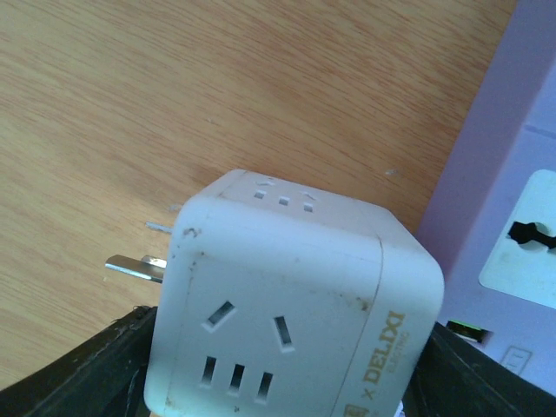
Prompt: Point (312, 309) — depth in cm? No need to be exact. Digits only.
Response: 7

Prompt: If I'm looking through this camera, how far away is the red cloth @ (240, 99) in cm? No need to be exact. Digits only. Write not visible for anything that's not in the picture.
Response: not visible

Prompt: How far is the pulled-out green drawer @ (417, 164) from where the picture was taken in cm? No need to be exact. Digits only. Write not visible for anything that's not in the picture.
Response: not visible

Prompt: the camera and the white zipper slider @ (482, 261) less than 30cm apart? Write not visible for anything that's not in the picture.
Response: not visible

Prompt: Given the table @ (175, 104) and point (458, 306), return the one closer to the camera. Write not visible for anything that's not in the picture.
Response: point (458, 306)

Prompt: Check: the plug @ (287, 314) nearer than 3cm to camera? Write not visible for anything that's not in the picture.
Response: nope

